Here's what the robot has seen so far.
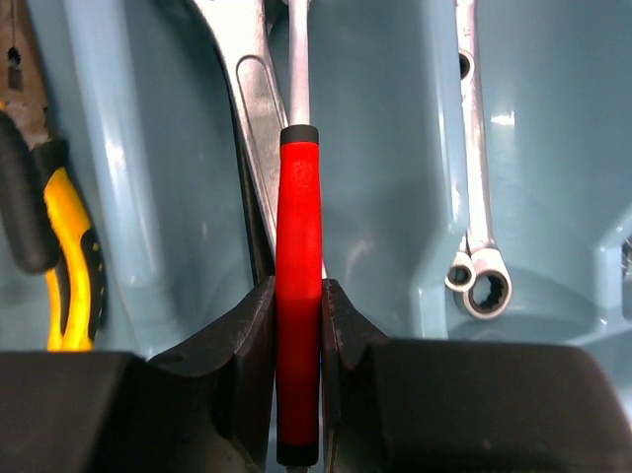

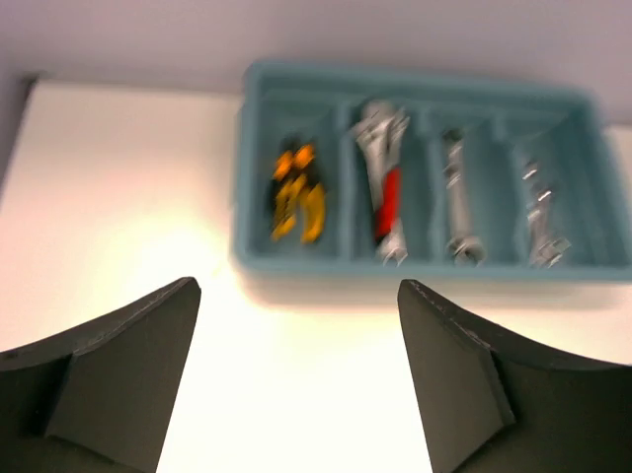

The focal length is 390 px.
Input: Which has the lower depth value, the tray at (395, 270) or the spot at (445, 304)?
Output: the spot at (445, 304)
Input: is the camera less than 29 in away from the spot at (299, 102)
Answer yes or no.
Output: yes
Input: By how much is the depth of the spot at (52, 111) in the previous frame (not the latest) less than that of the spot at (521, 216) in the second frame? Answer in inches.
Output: 13.7 in
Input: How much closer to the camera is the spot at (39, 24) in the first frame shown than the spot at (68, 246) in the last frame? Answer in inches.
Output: 13.2 in
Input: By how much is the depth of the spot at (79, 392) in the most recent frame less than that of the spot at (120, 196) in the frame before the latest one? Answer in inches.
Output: 1.8 in
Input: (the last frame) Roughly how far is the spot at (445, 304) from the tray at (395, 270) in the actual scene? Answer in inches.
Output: 13.0 in
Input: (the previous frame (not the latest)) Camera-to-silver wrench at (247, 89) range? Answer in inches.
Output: 6.5 in
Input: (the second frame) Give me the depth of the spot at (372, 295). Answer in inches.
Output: 20.4 in
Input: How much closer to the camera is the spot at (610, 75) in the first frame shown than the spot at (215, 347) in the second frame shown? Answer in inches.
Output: 11.0 in
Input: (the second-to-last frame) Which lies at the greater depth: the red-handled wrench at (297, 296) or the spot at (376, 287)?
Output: the spot at (376, 287)
